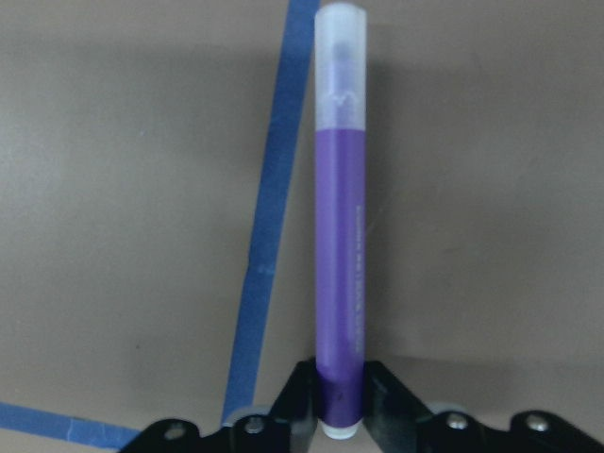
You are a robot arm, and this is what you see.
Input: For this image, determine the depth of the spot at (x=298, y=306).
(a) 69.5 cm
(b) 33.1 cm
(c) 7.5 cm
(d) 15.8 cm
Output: d
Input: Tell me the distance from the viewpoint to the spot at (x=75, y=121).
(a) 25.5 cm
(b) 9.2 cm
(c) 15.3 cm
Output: c
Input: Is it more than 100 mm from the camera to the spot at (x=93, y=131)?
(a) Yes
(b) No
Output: a
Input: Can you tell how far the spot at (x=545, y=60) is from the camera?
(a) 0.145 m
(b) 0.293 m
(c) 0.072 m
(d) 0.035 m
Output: a
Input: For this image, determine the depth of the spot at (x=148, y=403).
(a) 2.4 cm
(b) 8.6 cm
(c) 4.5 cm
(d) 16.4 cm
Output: d
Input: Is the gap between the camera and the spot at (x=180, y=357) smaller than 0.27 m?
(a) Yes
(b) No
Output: a
